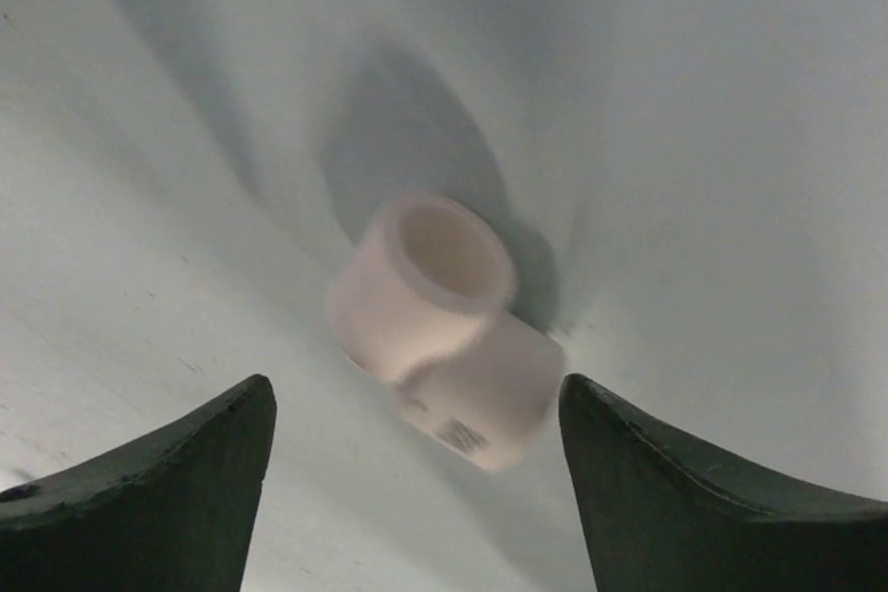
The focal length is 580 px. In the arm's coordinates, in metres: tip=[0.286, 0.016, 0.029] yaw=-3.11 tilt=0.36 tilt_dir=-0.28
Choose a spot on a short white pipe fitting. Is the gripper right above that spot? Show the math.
Short white pipe fitting: pixel (430, 333)
Going straight down, the gripper lands at: (414, 382)
Offset right in the picture ≈ 0.007 m
Offset up in the picture ≈ 0.029 m
Picture right, in the arm's axes = (cos(yaw), sin(yaw)) = (cos(-3.11), sin(-3.11)) = (-1.000, -0.032)
Picture up, in the arm's axes = (-sin(yaw), cos(yaw)) = (0.032, -1.000)
Move = offset right × picture right + offset up × picture up = 0.007 × (-1.000, -0.032) + 0.029 × (0.032, -1.000) = (-0.006, -0.029) m
Target = tip + move = (0.286, 0.016) + (-0.006, -0.029) = (0.280, -0.013) m
Length of the move = √((-0.006)² + (-0.029)²) = 0.030 m
Lined up (within 0.02 m)? 0.030 ≥ 0.02, so no
